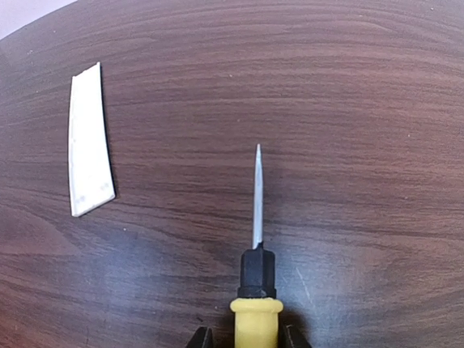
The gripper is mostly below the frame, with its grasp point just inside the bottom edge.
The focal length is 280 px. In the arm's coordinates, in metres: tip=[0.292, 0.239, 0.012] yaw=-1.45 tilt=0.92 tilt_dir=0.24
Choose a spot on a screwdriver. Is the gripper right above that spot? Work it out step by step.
Screwdriver: at (256, 307)
Going straight down, the gripper lands at: (247, 339)
Gap right in the picture: about 0.005 m
Gap up in the picture: about 0.011 m
Picture right, in the arm's axes = (cos(yaw), sin(yaw)) = (cos(-1.45), sin(-1.45)) = (0.121, -0.993)
Picture up, in the arm's axes = (-sin(yaw), cos(yaw)) = (0.993, 0.121)
Move = gap right * picture right + gap up * picture up = 0.005 * (0.121, -0.993) + 0.011 * (0.993, 0.121) = (0.012, -0.004) m
Target = tip + move = (0.292, 0.239) + (0.012, -0.004) = (0.304, 0.235) m
Length of the move = sqrt(0.012^2 + (-0.004)^2) = 0.013 m
Lined up (within 0.02 m)? 0.013 < 0.02, so yes
